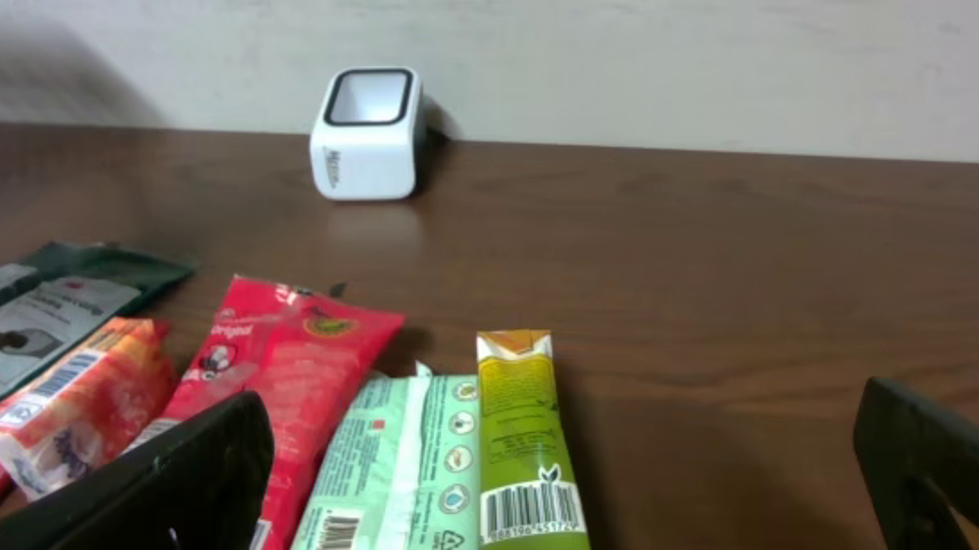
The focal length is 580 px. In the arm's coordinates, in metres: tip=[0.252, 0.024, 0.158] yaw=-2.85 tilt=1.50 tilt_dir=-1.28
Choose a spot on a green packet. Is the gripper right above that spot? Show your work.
Green packet: pixel (397, 486)
Where the gripper would land: below the image
Offset right in the image ≈ -0.069 m
Offset up in the image ≈ 0.096 m
Image right, in the arm's axes = (cos(yaw), sin(yaw)) = (cos(-2.85), sin(-2.85)) = (-0.958, -0.287)
Image up, in the arm's axes = (-sin(yaw), cos(yaw)) = (0.287, -0.958)
Move = offset right × image right + offset up × image up = -0.069 × (-0.958, -0.287) + 0.096 × (0.287, -0.958) = (0.094, -0.072) m
New position = tip + move = (0.252, 0.024) + (0.094, -0.072) = (0.346, -0.048) m
Distance to move = √(0.094² + (-0.072)²) = 0.118 m
Lined up (within 0.02 m)? 0.118 ≥ 0.02, so no
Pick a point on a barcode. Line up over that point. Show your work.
Barcode: pixel (528, 507)
Where the gripper would land: below the image
Offset right in the image ≈ -0.011 m
Offset up in the image ≈ 0.062 m
Image right, in the arm's axes = (cos(yaw), sin(yaw)) = (cos(-2.85), sin(-2.85)) = (-0.958, -0.287)
Image up, in the arm's axes = (-sin(yaw), cos(yaw)) = (0.287, -0.958)
Move = offset right × image right + offset up × image up = -0.011 × (-0.958, -0.287) + 0.062 × (0.287, -0.958) = (0.028, -0.056) m
New position = tip + move = (0.252, 0.024) + (0.028, -0.056) = (0.280, -0.032) m
Distance to move = √(0.028² + (-0.056)²) = 0.063 m
Lined up already (within 0.02 m)? 0.063 ≥ 0.02, so no
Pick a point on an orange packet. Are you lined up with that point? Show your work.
Orange packet: pixel (65, 423)
Where the gripper would land: below the image
Offset right in the image ≈ -0.217 m
Offset up in the image ≈ 0.112 m
Image right, in the arm's axes = (cos(yaw), sin(yaw)) = (cos(-2.85), sin(-2.85)) = (-0.958, -0.287)
Image up, in the arm's axes = (-sin(yaw), cos(yaw)) = (0.287, -0.958)
Move = offset right × image right + offset up × image up = -0.217 × (-0.958, -0.287) + 0.112 × (0.287, -0.958) = (0.240, -0.045) m
New position = tip + move = (0.252, 0.024) + (0.240, -0.045) = (0.492, -0.021) m
Distance to move = √(0.240² + (-0.045)²) = 0.244 m
Lined up (within 0.02 m)? 0.244 ≥ 0.02, so no
